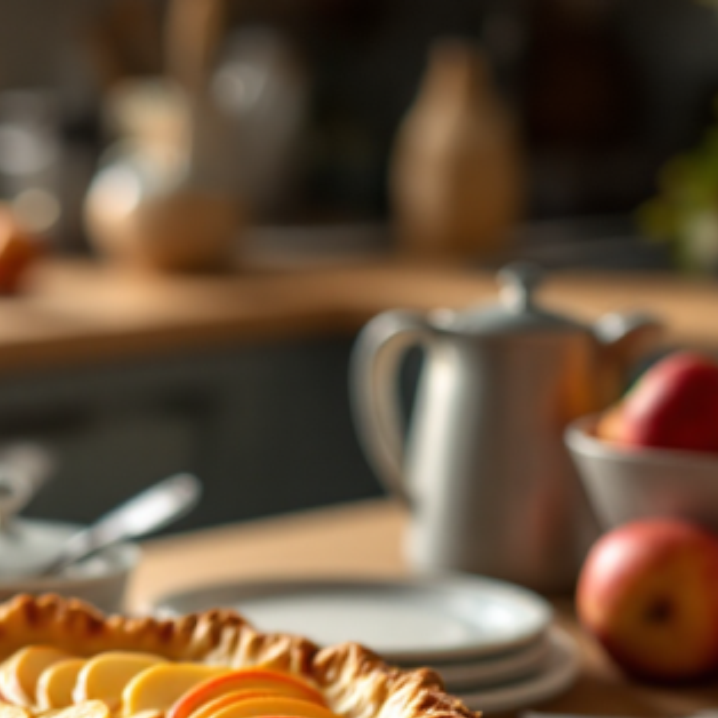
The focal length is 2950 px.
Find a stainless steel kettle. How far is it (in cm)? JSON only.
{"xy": [492, 428], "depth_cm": 148.7}
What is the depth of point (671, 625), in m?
1.340
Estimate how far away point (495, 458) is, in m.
1.496
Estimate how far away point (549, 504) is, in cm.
150.1
